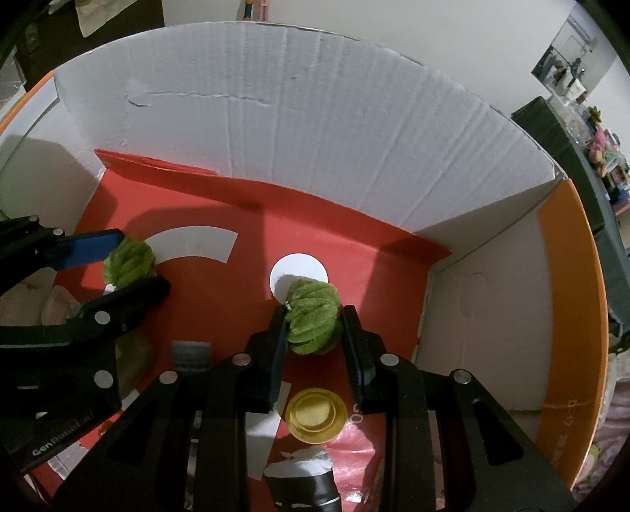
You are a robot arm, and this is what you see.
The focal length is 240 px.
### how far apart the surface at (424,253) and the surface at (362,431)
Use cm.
Roughly 11.0 centimeters

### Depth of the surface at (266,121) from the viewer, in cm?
Roughly 9.0 centimeters

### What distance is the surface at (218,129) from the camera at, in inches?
Roughly 3.9 inches

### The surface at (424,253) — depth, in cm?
Roughly 13.3 centimeters

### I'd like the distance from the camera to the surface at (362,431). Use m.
Roughly 0.107 meters

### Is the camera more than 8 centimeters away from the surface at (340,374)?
Yep

